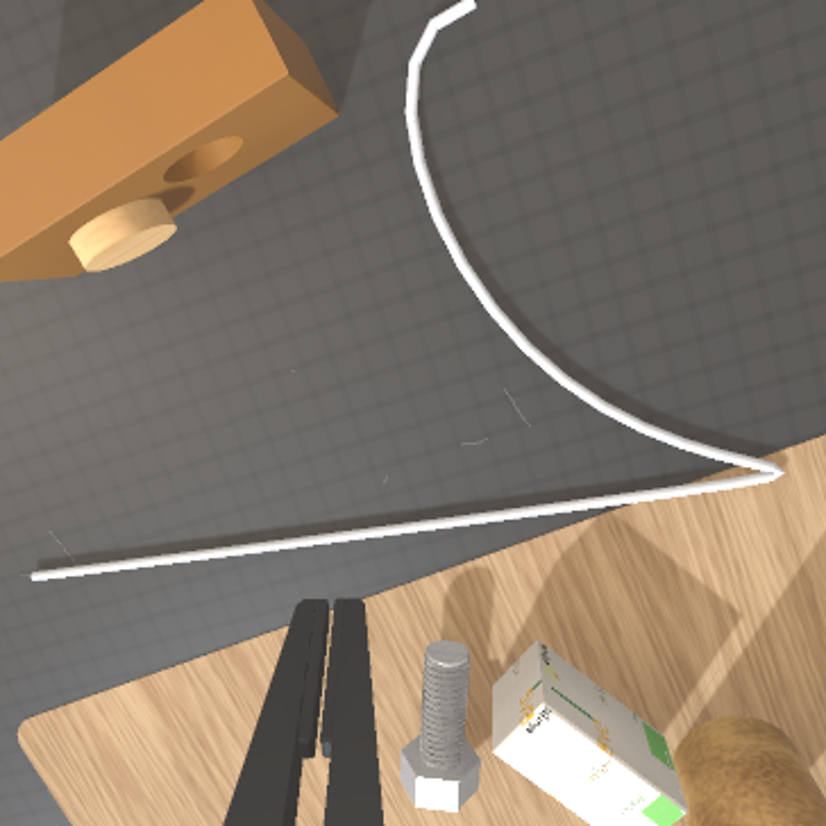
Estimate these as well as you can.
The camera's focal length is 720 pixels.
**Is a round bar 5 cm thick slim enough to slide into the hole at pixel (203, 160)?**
No.

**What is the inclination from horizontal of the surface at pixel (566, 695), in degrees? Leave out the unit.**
90

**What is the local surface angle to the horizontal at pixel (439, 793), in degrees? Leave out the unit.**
1

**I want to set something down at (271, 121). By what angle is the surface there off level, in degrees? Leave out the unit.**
90

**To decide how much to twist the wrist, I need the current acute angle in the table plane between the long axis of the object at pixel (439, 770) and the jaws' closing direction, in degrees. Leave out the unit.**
86

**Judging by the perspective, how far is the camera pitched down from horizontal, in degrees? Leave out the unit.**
75

